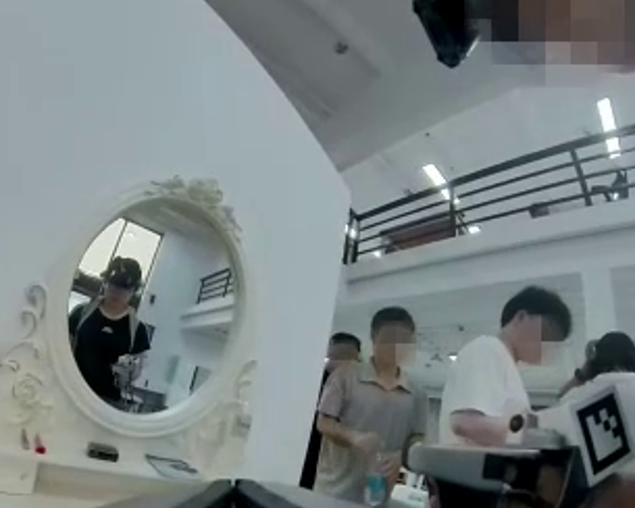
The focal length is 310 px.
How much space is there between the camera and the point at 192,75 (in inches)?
40.45

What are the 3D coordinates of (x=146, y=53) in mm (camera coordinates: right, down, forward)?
(-522, -714, 917)

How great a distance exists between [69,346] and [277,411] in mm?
634

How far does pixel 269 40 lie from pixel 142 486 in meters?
5.135

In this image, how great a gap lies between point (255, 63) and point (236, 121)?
410 millimetres

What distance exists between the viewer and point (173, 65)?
0.982 m

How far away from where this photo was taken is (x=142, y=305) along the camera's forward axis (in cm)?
72.3

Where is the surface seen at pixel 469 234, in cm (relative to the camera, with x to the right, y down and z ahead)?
(143.6, -22.0, 304.0)

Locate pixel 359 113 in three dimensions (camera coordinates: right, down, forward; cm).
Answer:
(71.6, -226.2, 519.5)

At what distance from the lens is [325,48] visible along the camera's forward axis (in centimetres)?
437.5

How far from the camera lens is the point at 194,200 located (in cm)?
84.2

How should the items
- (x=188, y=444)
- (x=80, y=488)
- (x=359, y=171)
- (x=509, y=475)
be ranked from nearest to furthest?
(x=509, y=475) → (x=80, y=488) → (x=188, y=444) → (x=359, y=171)

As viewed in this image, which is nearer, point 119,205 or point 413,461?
point 413,461

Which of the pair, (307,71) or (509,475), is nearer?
(509,475)

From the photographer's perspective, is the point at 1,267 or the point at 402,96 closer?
the point at 1,267

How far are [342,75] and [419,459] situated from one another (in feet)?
17.624

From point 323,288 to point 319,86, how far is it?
4.584 metres

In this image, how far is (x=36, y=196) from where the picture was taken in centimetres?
56.3

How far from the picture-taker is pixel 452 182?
147.30 inches

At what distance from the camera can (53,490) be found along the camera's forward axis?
0.340 metres

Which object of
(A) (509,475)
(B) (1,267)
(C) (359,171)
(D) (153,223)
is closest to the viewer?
(A) (509,475)

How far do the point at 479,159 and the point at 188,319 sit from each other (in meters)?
4.968

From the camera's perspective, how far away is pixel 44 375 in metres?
0.459
